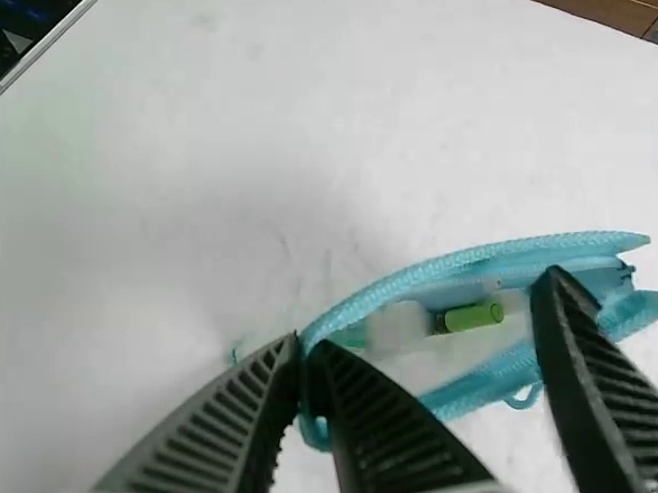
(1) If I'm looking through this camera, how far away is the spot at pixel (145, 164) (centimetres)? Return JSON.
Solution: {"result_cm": 38.4}
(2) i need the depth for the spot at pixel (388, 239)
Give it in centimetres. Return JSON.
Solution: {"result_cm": 36.1}
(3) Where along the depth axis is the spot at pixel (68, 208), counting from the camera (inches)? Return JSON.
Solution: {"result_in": 14.6}
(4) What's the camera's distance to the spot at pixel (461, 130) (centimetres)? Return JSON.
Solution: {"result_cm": 39.3}
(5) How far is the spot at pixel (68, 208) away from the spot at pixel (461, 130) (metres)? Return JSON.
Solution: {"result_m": 0.300}
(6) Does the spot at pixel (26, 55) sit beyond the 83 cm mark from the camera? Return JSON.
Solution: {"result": false}
